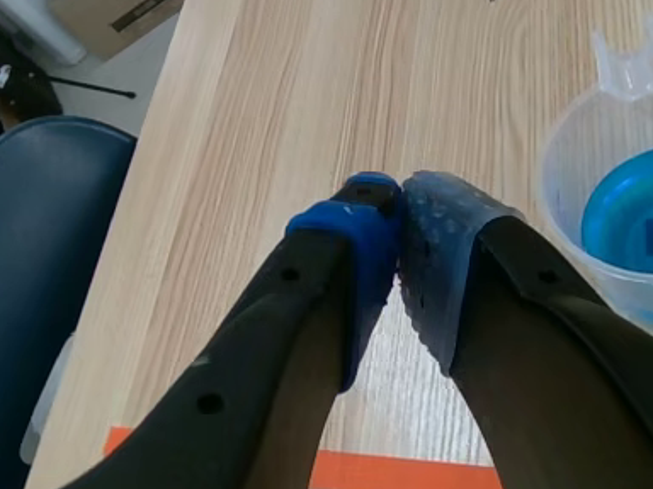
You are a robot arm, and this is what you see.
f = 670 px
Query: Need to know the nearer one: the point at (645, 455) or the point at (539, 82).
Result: the point at (645, 455)
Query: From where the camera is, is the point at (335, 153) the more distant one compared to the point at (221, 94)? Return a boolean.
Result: false
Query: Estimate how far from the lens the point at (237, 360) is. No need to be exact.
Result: 8 centimetres
